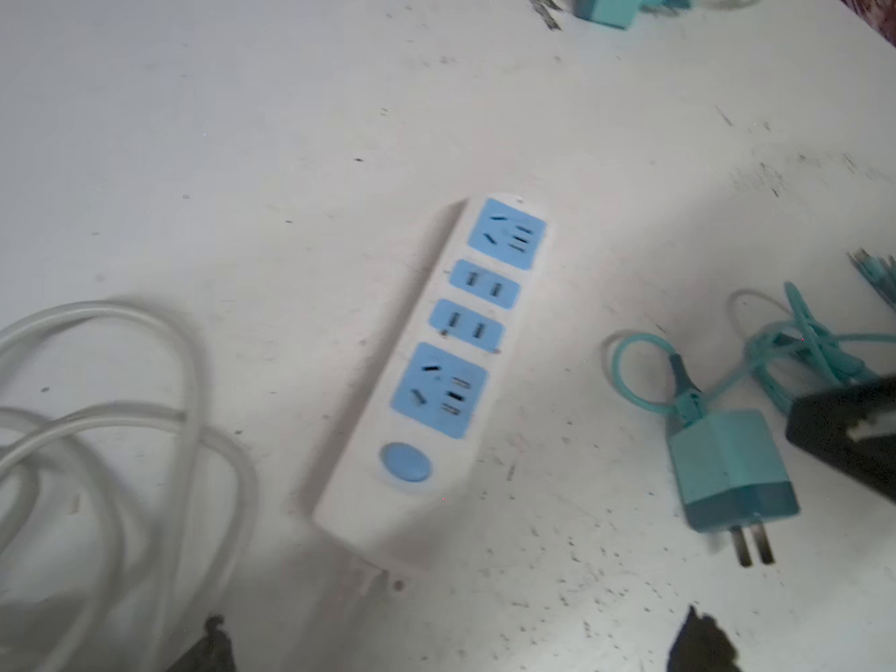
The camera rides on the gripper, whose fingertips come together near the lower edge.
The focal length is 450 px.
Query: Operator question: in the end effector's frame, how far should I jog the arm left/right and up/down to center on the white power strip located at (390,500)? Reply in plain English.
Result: It's 0.02m left and 0.03m down in the gripper's frame.
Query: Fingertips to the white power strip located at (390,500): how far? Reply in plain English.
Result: It's 0.09m.
